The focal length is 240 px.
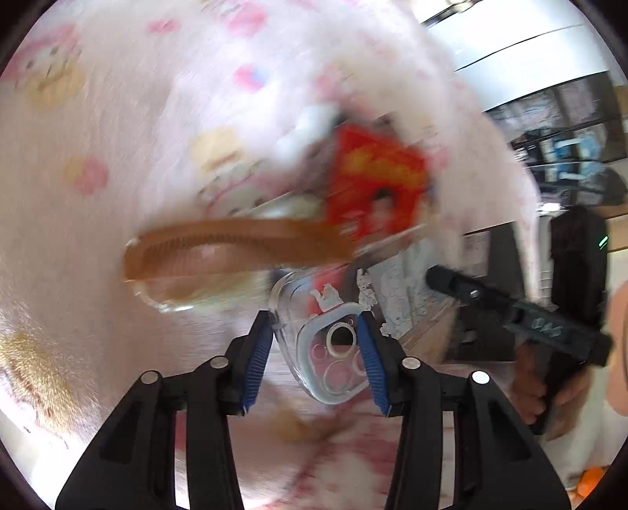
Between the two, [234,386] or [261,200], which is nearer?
[234,386]

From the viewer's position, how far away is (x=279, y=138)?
0.15 m

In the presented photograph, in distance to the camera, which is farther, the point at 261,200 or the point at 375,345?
the point at 261,200

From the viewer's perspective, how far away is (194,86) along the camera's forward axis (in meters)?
0.12

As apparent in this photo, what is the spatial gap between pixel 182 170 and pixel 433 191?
28.2cm

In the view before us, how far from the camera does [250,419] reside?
131 mm

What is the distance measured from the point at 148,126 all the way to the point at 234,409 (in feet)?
0.48

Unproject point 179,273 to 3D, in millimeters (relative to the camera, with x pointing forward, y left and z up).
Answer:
(107, 67, -8)

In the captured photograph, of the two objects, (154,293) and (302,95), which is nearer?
(154,293)

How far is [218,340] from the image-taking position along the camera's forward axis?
12.4cm

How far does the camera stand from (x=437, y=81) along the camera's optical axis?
1.135ft

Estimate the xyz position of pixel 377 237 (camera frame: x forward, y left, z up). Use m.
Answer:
(0.157, -0.043, 0.013)

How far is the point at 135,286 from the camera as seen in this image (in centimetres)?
9.8

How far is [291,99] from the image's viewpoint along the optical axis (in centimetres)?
16.1

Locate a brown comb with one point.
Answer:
(236, 247)

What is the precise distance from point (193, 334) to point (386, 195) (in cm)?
14.8

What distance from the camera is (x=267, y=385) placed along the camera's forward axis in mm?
141

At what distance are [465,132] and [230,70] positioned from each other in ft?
1.97

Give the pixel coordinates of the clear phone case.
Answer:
(334,345)
